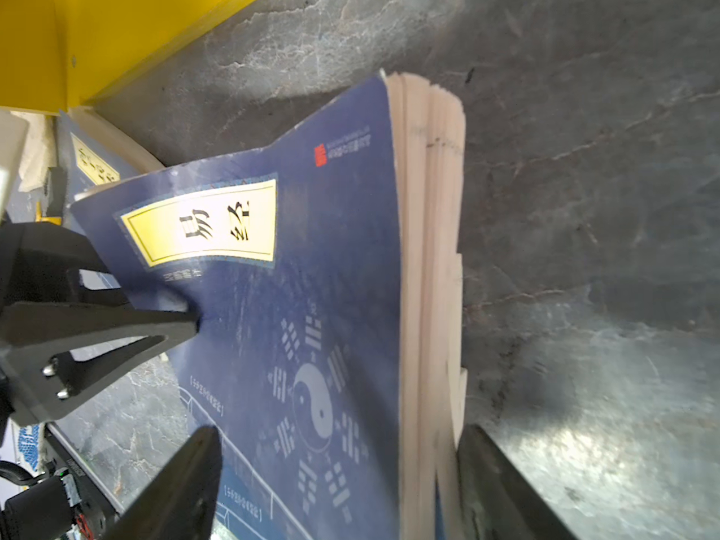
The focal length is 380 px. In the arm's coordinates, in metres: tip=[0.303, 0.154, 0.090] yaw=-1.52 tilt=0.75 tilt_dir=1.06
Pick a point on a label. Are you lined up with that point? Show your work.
Label: at (216, 222)
Going straight down, the gripper lands at: (449, 346)
Error right in the image ≈ -0.093 m
Error up in the image ≈ 0.046 m
Image right, in the arm's axes = (cos(yaw), sin(yaw)) = (cos(-1.52), sin(-1.52)) = (0.051, -0.999)
Image up, in the arm's axes = (-sin(yaw), cos(yaw)) = (0.999, 0.051)
Move = error right × image right + error up × image up = -0.093 × (0.051, -0.999) + 0.046 × (0.999, 0.051) = (0.041, 0.095) m
Target = tip + move = (0.303, 0.154) + (0.041, 0.095) = (0.344, 0.249) m
Distance to move = √(0.041² + 0.095²) = 0.103 m
Lined up (within 0.02 m)? 0.103 ≥ 0.02, so no
